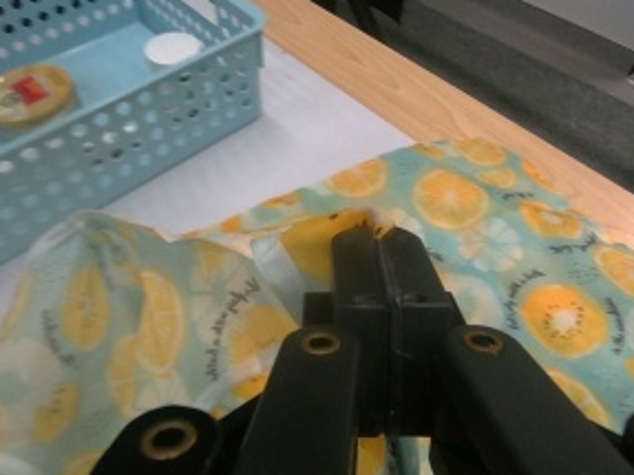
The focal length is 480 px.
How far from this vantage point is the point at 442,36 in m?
1.577

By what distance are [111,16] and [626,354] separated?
1.635ft

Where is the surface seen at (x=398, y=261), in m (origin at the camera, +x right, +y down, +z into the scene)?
(0.016, 0.005, 0.094)

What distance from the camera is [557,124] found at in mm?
1317

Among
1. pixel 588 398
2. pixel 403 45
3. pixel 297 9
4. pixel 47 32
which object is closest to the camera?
pixel 588 398

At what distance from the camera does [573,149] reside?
1.259 meters

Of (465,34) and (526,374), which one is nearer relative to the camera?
(526,374)

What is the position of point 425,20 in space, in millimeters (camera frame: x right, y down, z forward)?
(371, -742, 1630)

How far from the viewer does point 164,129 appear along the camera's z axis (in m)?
0.332

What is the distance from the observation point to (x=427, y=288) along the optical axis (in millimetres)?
84

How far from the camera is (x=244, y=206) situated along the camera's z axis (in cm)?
34.2

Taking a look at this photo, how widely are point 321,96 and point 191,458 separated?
0.387m

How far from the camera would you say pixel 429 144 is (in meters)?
0.373

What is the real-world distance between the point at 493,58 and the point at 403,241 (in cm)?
159.5

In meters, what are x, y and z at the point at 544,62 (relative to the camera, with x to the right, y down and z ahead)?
(0.711, -0.546, 1.476)

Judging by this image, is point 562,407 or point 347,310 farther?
point 347,310

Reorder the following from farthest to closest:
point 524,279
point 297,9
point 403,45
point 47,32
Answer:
point 403,45 → point 297,9 → point 47,32 → point 524,279

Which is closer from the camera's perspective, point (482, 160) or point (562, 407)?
point (562, 407)

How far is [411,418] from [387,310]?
0.062ft

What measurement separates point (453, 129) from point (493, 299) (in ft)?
0.594

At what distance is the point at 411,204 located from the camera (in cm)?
33.0

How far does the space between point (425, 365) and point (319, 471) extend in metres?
0.035

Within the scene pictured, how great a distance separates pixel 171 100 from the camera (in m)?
0.320
